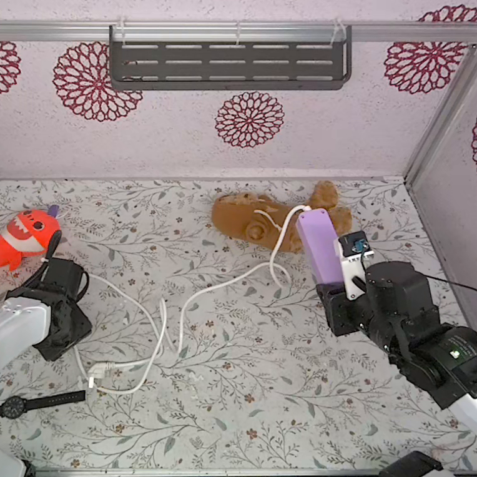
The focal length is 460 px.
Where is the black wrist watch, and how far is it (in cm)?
(13, 407), 86.1 cm
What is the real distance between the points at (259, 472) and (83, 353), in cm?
39.3
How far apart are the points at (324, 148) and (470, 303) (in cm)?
49.8
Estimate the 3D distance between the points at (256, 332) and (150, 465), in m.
0.33
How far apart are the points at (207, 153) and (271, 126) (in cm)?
17.8
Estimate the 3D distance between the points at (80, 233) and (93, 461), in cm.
51.3
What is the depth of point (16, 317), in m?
0.60
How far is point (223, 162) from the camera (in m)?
1.24
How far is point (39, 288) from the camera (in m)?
0.75
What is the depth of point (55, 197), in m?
1.21
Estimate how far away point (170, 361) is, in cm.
92.6
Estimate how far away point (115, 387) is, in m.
0.89
